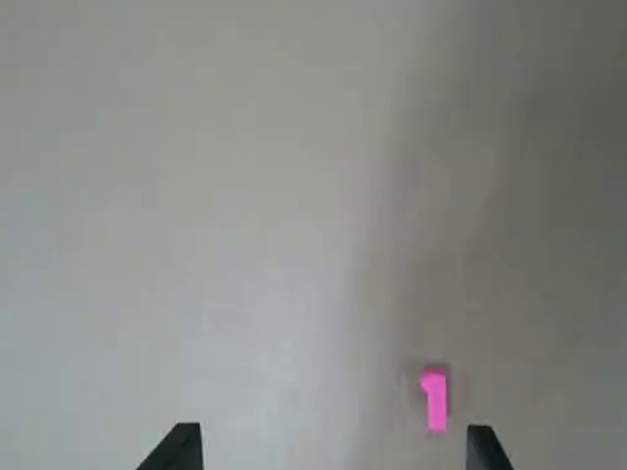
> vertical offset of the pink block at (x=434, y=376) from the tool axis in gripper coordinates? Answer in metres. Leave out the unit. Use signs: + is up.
-0.032
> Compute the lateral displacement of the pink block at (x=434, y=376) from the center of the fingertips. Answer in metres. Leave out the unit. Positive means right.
0.051
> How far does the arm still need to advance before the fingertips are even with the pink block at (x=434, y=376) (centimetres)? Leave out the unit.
15.4
